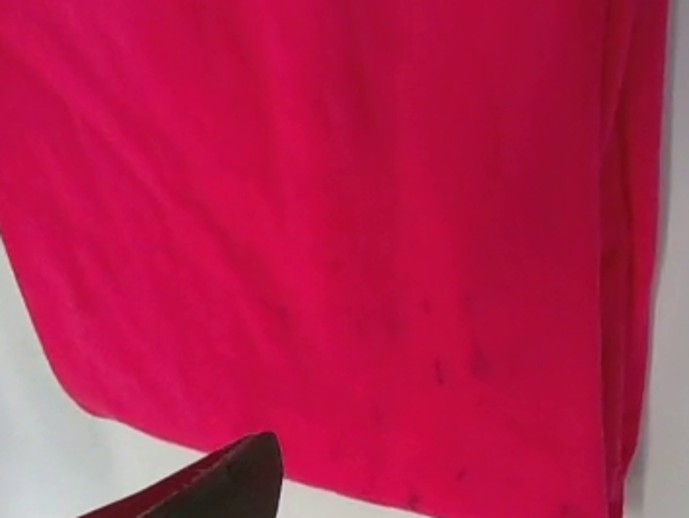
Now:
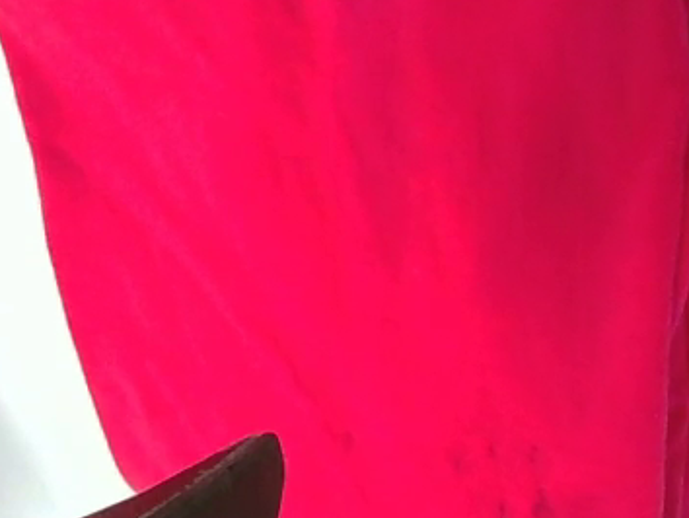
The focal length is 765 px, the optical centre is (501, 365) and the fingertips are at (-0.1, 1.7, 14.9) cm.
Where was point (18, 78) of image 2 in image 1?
out of view
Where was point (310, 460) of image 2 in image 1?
[245, 337]
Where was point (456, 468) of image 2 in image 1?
[391, 329]
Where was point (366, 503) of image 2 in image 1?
[303, 377]
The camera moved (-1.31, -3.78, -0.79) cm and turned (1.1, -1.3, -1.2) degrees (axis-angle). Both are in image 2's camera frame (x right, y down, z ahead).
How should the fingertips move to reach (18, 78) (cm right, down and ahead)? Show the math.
Same point in image 1: out of view, so can't triangulate
Depth by eye ≈ 24.6 cm
Right of the camera ≈ -15.8 cm
Down from the camera ≈ -9.4 cm
Offset = (right, down, depth) - fingertips = (-15.8, -9.4, 24.6) - (-0.1, 1.7, 14.9) = (-15.7, -11.1, 9.7) cm
Between the fingers? no
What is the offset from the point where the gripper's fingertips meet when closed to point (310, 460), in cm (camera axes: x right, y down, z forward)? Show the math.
Same point in image 1: (245, 337)
Lens distortion: small
With the camera's turn undone = (245, 337) rotated by (-1.1, 1.3, 1.2) degrees = (265, 347)
Shift in y = 347 - 460 = -113 px
Pixels from centre = 347 - 365 = -18 px
Depth = (focal length * move down - pixels from centre * move ahead) / shift = (765 * (-3.78) - (-18) * (-0.79)) / (-113) = (-2891.7 - 14.22) / (-113) = -2905.92 / (-113) = 25.7 cm
Right of the camera = (x - centre x) * depth / focal length = (310 - 501) * 25.7 / 765 = -6.4 cm
Down from the camera = (y - centre y) * depth / focal length = (460 - 365) * 25.7 / 765 = 3.2 cm
Offset = (right, down, depth) - fingertips = (-6.4, 3.2, 25.7) - (-0.1, 1.7, 14.9) = (-6.3, 1.5, 10.8) cm
Between the fingers? no
